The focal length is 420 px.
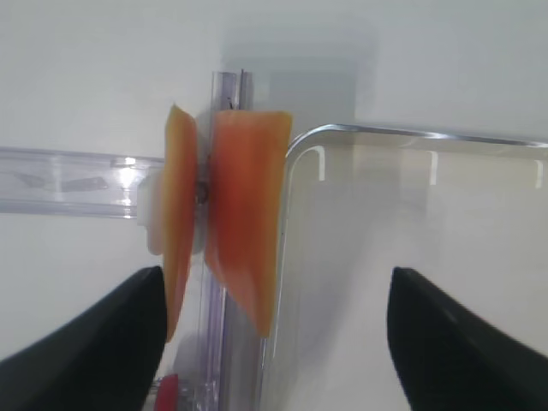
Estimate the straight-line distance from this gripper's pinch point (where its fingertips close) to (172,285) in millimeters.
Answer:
51

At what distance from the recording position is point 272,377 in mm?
268

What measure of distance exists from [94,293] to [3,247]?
5.5cm

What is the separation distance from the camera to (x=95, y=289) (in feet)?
0.804

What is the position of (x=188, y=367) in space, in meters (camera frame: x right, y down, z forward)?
(-0.053, 0.112, 0.261)

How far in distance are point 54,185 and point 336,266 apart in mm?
169

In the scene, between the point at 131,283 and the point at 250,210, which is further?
the point at 250,210

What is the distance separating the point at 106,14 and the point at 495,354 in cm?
22.6

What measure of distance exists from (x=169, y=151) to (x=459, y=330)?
102 mm

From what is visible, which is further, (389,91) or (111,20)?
(389,91)

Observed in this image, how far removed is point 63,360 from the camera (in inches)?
2.86

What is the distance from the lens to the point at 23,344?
24.6cm

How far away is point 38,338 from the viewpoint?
24.6cm

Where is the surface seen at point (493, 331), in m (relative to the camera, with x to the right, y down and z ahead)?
(0.043, 0.029, 0.084)

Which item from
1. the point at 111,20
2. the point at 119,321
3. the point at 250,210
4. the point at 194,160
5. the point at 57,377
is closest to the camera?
the point at 57,377

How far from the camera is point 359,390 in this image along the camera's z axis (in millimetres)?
278

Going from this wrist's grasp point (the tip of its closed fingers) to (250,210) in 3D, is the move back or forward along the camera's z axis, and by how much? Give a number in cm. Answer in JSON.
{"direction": "forward", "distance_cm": 4.5}

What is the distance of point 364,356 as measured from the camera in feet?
0.898

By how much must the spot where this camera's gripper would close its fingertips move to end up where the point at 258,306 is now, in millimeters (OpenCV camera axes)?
(-8, 19, 44)

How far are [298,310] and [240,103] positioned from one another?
0.132 m

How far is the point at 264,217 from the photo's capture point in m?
0.156

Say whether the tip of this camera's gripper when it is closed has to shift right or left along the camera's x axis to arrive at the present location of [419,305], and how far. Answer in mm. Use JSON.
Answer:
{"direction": "right", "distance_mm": 32}

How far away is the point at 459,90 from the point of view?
246mm

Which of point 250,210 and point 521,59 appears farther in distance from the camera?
point 521,59

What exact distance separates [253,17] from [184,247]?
0.432 feet

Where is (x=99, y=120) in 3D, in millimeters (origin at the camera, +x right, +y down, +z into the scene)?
(-95, -36, 228)

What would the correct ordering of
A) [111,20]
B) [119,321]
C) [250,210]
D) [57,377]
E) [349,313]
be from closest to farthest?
[57,377] → [119,321] → [250,210] → [111,20] → [349,313]
